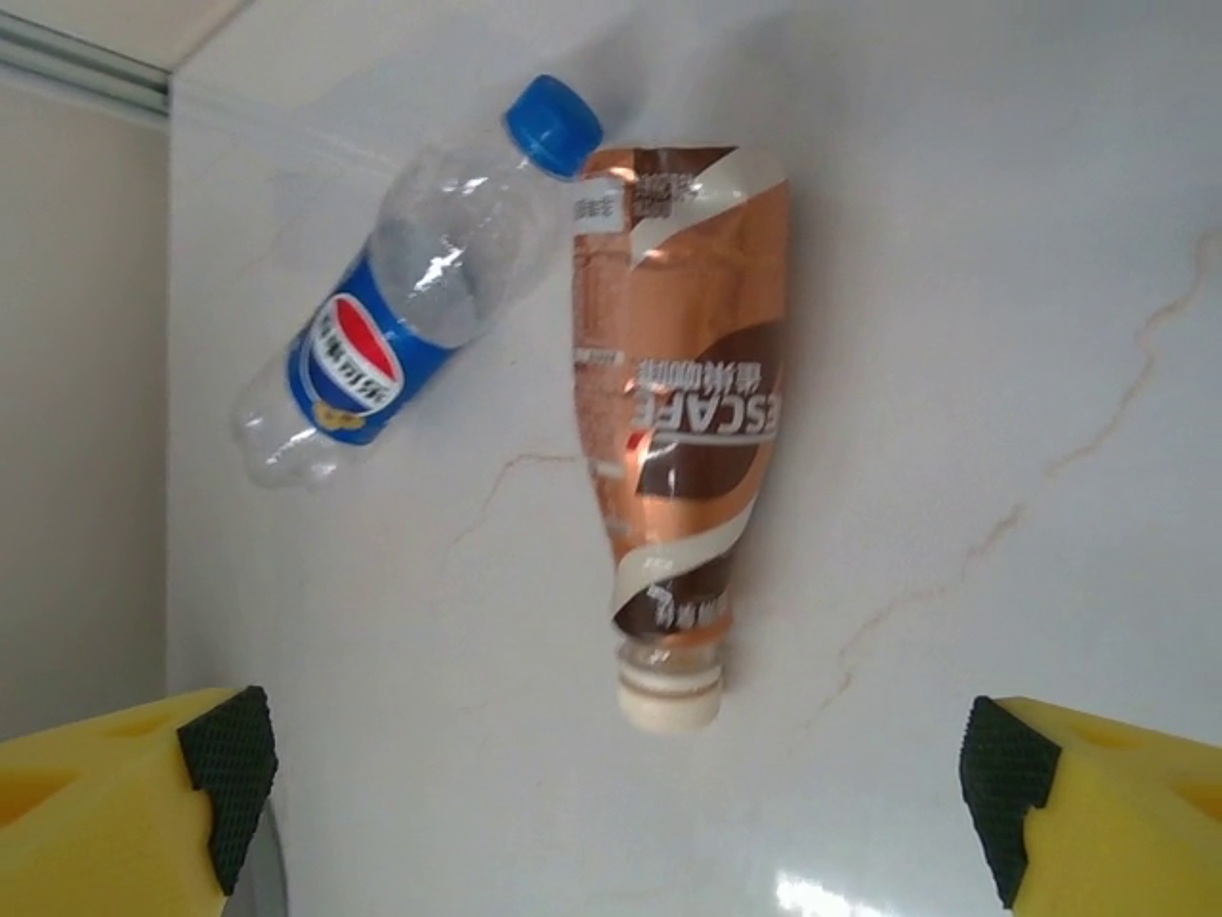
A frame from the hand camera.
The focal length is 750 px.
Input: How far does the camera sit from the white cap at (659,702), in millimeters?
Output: 221
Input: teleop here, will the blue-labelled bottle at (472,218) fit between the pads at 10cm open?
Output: Yes
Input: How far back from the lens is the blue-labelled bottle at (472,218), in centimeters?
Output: 27.0
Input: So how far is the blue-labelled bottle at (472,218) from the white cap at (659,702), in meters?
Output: 0.178
